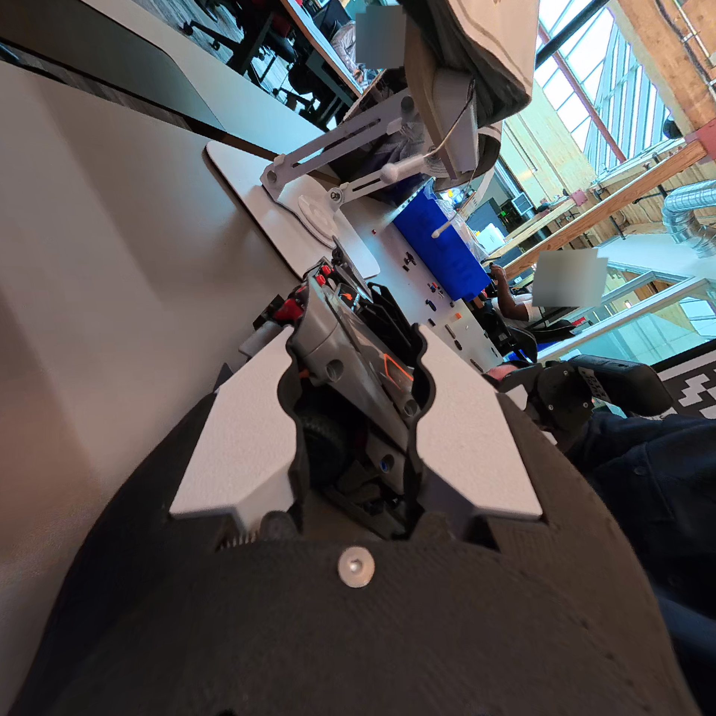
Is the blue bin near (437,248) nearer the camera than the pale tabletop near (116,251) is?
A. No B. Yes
A
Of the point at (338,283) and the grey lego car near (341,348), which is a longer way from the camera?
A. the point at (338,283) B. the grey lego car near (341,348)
A
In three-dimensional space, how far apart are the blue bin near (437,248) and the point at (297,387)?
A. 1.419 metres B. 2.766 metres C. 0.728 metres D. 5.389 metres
C
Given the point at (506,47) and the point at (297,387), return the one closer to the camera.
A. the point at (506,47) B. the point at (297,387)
B
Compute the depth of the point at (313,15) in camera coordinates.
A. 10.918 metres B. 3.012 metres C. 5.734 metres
B
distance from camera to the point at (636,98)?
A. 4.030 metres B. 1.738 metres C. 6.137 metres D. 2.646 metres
A
